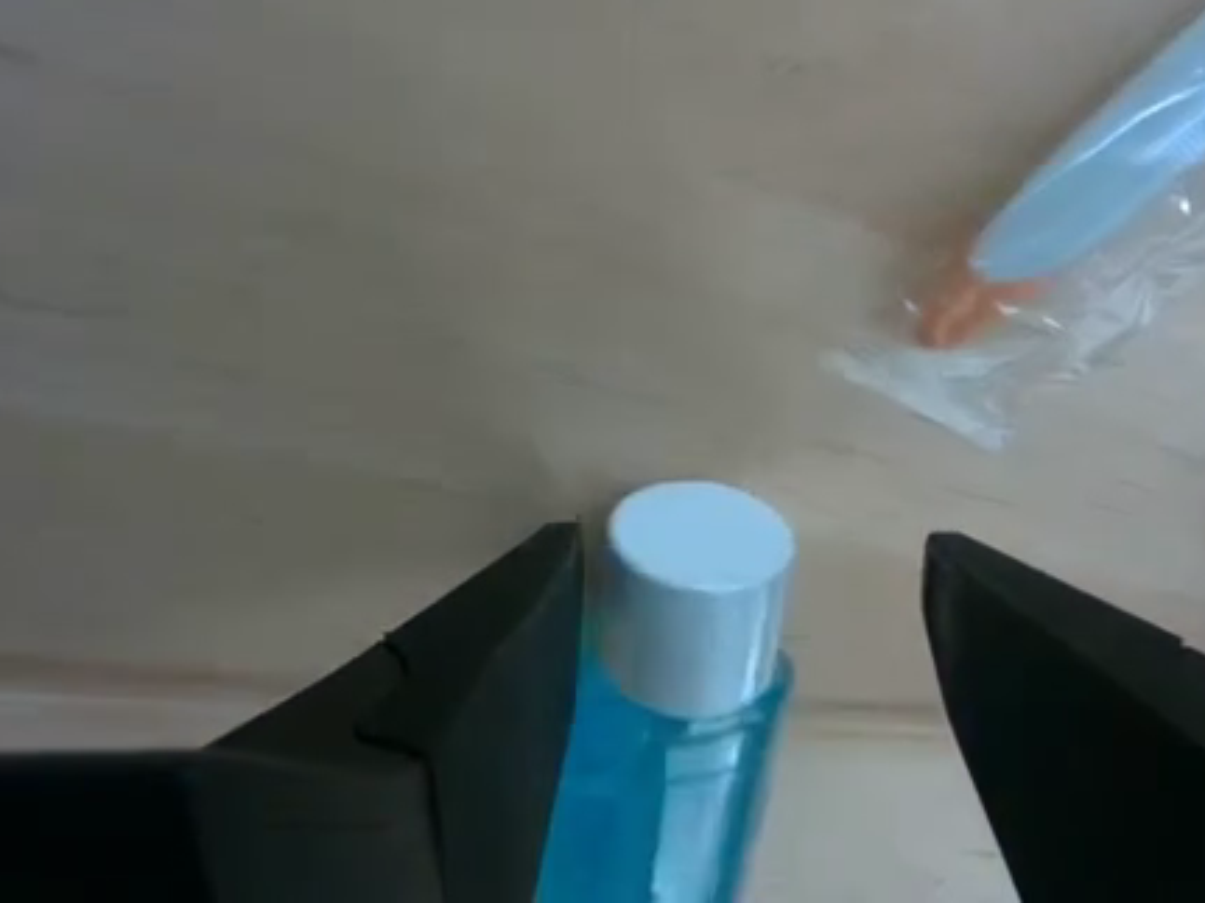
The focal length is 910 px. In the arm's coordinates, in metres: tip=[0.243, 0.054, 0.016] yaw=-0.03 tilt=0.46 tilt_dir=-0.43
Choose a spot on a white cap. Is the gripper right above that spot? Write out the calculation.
White cap: at (700, 538)
Where the gripper would land: (756, 567)
Offset right in the picture: about -0.006 m
Offset up in the picture: about 0.003 m
Picture right, in the arm's axes = (cos(yaw), sin(yaw)) = (cos(-0.03), sin(-0.03)) = (1.000, -0.030)
Picture up, in the arm's axes = (-sin(yaw), cos(yaw)) = (0.030, 1.000)
Move = offset right * picture right + offset up * picture up = -0.006 * (1.000, -0.030) + 0.003 * (0.030, 1.000) = (-0.006, 0.003) m
Target = tip + move = (0.243, 0.054) + (-0.006, 0.003) = (0.237, 0.057) m
Length of the move = sqrt((-0.006)^2 + 0.003^2) = 0.007 m
Lined up (within 0.02 m)? 0.007 < 0.02, so yes
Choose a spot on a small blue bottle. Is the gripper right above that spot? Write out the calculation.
Small blue bottle: at (686, 677)
Where the gripper would land: (756, 567)
Offset right in the picture: about -0.011 m
Offset up in the picture: about -0.010 m
Picture right, in the arm's axes = (cos(yaw), sin(yaw)) = (cos(-0.03), sin(-0.03)) = (1.000, -0.030)
Picture up, in the arm's axes = (-sin(yaw), cos(yaw)) = (0.030, 1.000)
Move = offset right * picture right + offset up * picture up = -0.011 * (1.000, -0.030) + (-0.010) * (0.030, 1.000) = (-0.011, -0.010) m
Target = tip + move = (0.243, 0.054) + (-0.011, -0.010) = (0.232, 0.044) m
Length of the move = sqrt((-0.011)^2 + (-0.010)^2) = 0.015 m
Lined up (within 0.02 m)? 0.015 < 0.02, so yes
